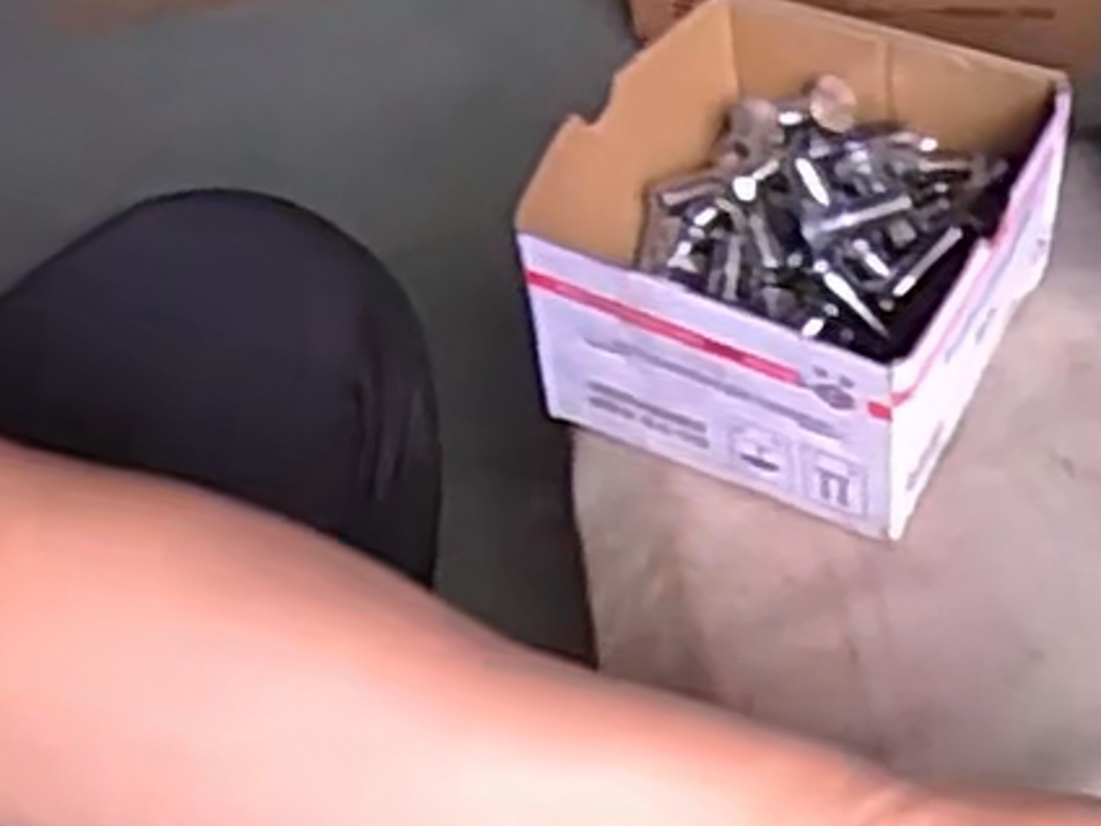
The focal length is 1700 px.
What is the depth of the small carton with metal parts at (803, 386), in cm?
56.4
